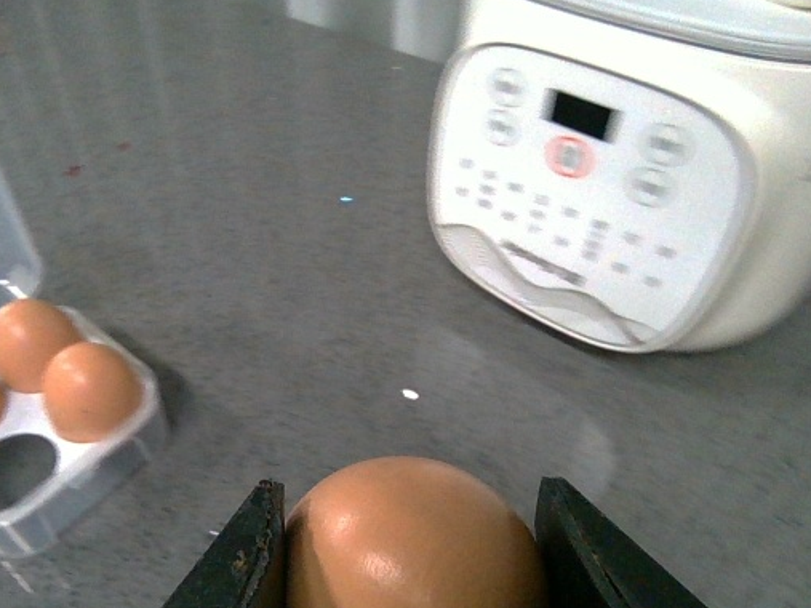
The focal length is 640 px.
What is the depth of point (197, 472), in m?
0.308
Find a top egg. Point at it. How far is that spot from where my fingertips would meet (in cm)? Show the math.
Where the fingertips would meet: pixel (395, 501), depth ≈ 10.0 cm
Top egg: pixel (29, 330), depth ≈ 29.5 cm
Ahead = object depth − fingertip depth = 29.5 − 10.0 = 19.5 cm
Right of the fingertips ≈ -15.5 cm
Down from the fingertips ≈ -3.6 cm
Straight-line distance = √(ahead² + right² + down²) = √(19.5² + (-15.5)² + (-3.6)²) = 25.2 cm
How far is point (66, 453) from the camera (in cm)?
27.5
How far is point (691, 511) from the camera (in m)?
0.284
